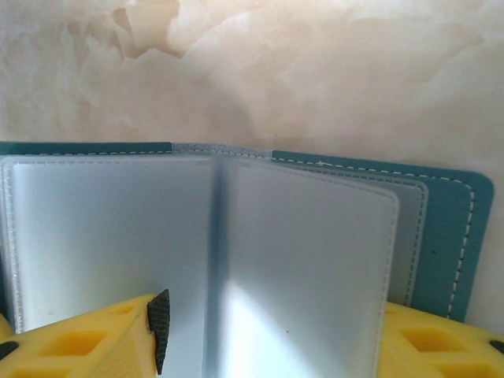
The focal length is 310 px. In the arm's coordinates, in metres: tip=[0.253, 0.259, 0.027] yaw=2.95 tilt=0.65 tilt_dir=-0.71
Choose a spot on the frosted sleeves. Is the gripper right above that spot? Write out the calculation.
Frosted sleeves: at (307, 260)
Going straight down, the gripper lands at: (254, 309)
Offset right in the image ≈ 0.019 m
Offset up in the image ≈ 0.022 m
Image right, in the arm's axes = (cos(yaw), sin(yaw)) = (cos(2.95), sin(2.95)) = (-0.982, 0.190)
Image up, in the arm's axes = (-sin(yaw), cos(yaw)) = (-0.190, -0.982)
Move = offset right × image right + offset up × image up = 0.019 × (-0.982, 0.190) + 0.022 × (-0.190, -0.982) = (-0.023, -0.018) m
New position = tip + move = (0.253, 0.259) + (-0.023, -0.018) = (0.230, 0.241) m
Distance to move = √((-0.023)² + (-0.018)²) = 0.029 m
Lined up (within 0.02 m)? 0.029 ≥ 0.02, so no
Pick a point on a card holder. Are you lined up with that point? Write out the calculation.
Card holder: at (461, 236)
Going straight down, the gripper lands at: (254, 309)
Offset right in the image ≈ 0.051 m
Offset up in the image ≈ 0.026 m
Image right, in the arm's axes = (cos(yaw), sin(yaw)) = (cos(2.95), sin(2.95)) = (-0.982, 0.190)
Image up, in the arm's axes = (-sin(yaw), cos(yaw)) = (-0.190, -0.982)
Move = offset right × image right + offset up × image up = 0.051 × (-0.982, 0.190) + 0.026 × (-0.190, -0.982) = (-0.055, -0.016) m
New position = tip + move = (0.253, 0.259) + (-0.055, -0.016) = (0.198, 0.243) m
Distance to move = √((-0.055)² + (-0.016)²) = 0.057 m
Lined up (within 0.02 m)? 0.057 ≥ 0.02, so no
